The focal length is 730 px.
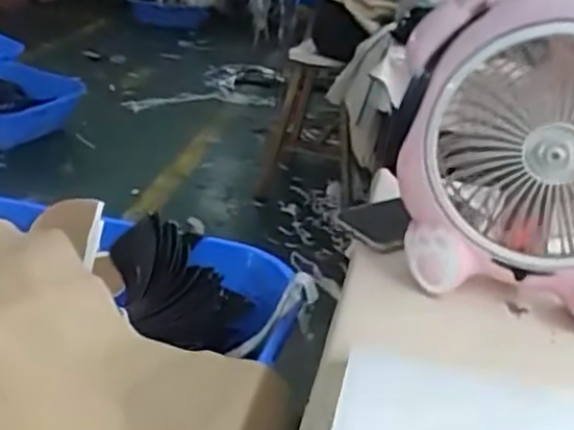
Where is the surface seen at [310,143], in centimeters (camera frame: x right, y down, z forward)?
(8.0, -24.6, 250.6)

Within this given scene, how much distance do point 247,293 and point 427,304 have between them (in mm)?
261

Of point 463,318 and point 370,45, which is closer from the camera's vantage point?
point 463,318

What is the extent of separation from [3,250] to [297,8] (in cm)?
227.1

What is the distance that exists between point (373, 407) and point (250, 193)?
1.960 meters

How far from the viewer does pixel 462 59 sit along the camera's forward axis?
1.927 ft

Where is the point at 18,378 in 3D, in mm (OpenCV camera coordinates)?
(-208, 127, 553)

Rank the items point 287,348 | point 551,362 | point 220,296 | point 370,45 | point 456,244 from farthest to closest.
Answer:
point 370,45 → point 220,296 → point 287,348 → point 456,244 → point 551,362

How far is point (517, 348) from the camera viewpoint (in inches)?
22.96

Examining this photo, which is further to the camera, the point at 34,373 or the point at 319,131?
the point at 319,131

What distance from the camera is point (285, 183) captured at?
235.1 centimetres

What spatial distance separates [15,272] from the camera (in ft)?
2.291

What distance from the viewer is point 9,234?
2.580 ft

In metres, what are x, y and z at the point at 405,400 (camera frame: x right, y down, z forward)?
(0.077, 0.122, 0.486)

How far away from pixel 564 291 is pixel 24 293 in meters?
0.475

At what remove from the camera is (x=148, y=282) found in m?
0.857

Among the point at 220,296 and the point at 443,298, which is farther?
the point at 220,296

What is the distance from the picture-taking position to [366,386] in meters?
0.496

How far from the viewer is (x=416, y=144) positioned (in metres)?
0.631

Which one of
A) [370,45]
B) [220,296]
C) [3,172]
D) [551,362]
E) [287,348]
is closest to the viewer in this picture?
[551,362]

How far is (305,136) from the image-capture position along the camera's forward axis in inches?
100.31

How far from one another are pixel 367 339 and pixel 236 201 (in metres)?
1.799

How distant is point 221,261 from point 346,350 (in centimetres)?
33.0
